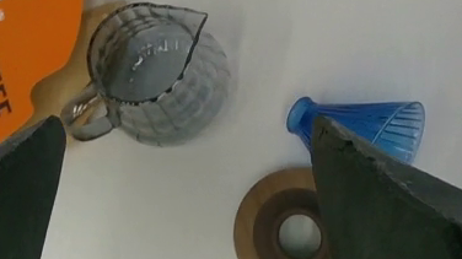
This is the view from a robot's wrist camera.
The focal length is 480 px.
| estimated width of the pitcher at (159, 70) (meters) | 0.11 |
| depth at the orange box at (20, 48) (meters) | 0.40 |
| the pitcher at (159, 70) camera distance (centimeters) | 42 |
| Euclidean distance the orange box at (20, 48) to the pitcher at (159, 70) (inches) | 5 |
